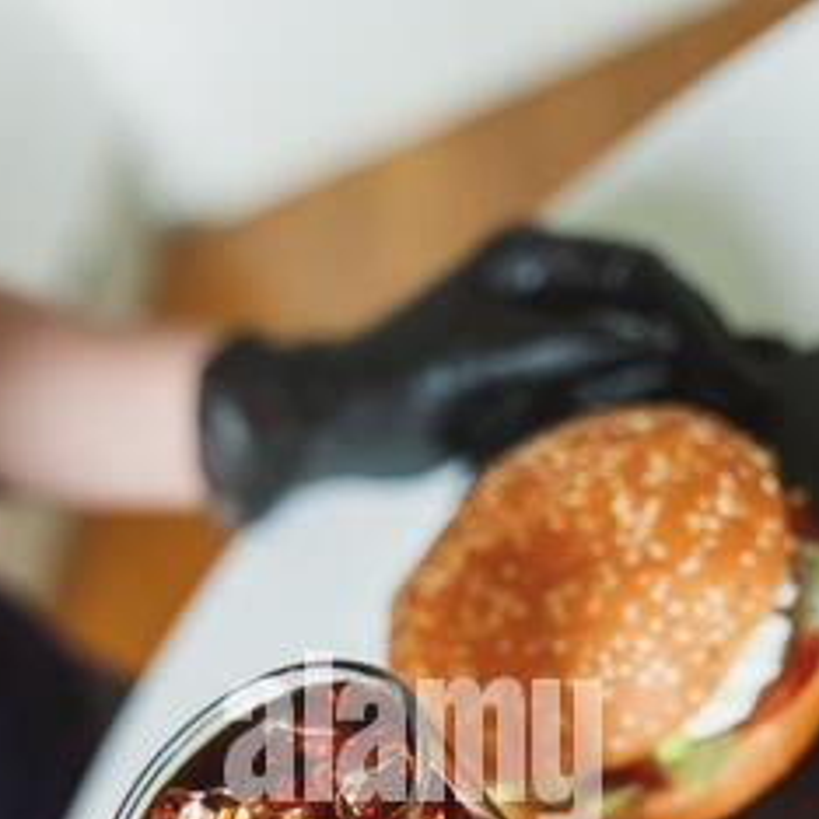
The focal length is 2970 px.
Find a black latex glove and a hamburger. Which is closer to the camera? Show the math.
Black latex glove: pixel (470, 369), depth ≈ 85.1 cm
Hamburger: pixel (645, 610), depth ≈ 75.4 cm
Compare the depths: 75.4 < 85.1
Answer: hamburger
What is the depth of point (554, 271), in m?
0.841
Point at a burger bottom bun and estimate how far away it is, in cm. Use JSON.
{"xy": [736, 771], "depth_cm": 76.1}
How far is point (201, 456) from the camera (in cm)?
92.8
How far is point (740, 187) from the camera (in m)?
0.875
